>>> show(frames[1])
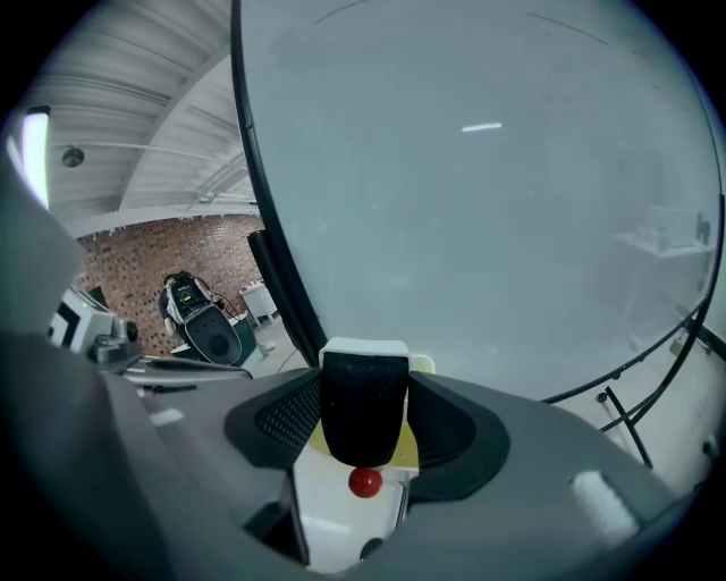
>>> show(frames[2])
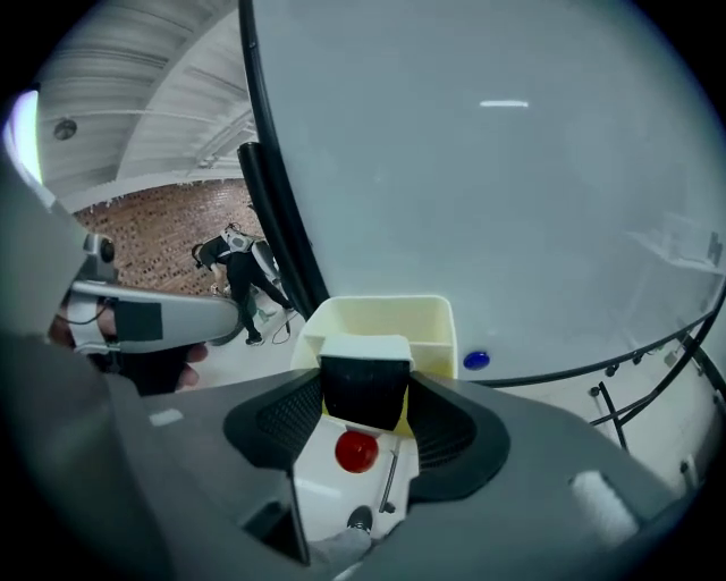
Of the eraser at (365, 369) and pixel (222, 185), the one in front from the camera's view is the eraser at (365, 369).
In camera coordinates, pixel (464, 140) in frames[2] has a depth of 7.6 cm.
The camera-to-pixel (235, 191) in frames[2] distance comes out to 271.7 cm.
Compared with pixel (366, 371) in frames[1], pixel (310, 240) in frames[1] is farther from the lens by 6.2 cm.
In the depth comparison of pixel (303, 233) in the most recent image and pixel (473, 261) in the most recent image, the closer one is pixel (473, 261) in the most recent image.
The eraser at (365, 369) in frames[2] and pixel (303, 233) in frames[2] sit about 11.9 cm from each other.
